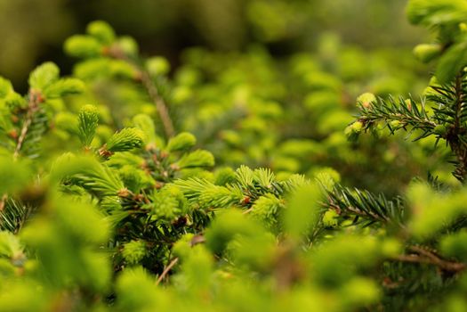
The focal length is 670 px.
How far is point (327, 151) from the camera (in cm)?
57.7
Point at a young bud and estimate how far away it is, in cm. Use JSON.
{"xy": [64, 87], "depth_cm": 49.1}
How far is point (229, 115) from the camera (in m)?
0.640
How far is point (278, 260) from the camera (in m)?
0.320
